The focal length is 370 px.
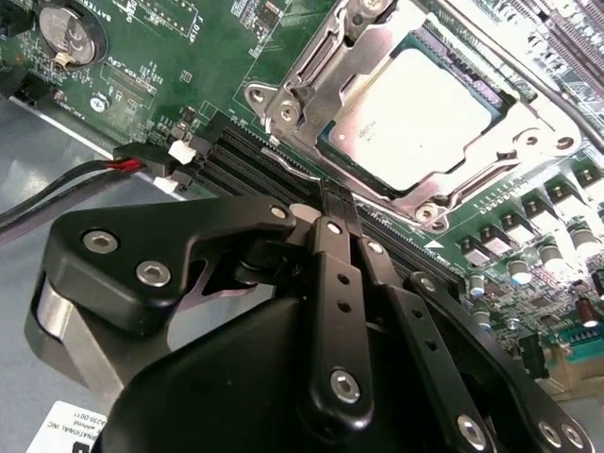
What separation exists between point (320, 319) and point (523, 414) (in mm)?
50

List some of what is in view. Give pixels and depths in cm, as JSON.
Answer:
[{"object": "cpu cover", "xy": [300, 90], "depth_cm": 12.9}, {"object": "green motherboard", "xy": [152, 57], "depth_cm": 13.6}]

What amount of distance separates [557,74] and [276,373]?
0.386 ft

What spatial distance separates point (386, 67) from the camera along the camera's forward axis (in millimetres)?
114

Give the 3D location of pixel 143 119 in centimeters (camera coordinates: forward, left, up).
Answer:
(15.7, 6.6, 4.4)

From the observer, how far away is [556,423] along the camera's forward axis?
8.2cm

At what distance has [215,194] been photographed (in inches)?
6.88

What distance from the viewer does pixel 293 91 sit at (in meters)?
0.130

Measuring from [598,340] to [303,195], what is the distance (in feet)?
0.540

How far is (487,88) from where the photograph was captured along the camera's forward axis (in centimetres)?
11.7

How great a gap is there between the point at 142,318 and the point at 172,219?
0.027m

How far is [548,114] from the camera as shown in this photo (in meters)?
0.120

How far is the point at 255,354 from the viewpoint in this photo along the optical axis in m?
0.069

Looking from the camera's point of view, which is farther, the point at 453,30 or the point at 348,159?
the point at 348,159

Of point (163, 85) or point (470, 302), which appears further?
point (470, 302)

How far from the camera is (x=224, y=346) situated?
0.068 metres

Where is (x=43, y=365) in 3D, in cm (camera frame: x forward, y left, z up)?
(11.4, 7.9, -4.4)

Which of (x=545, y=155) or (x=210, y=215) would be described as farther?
(x=545, y=155)
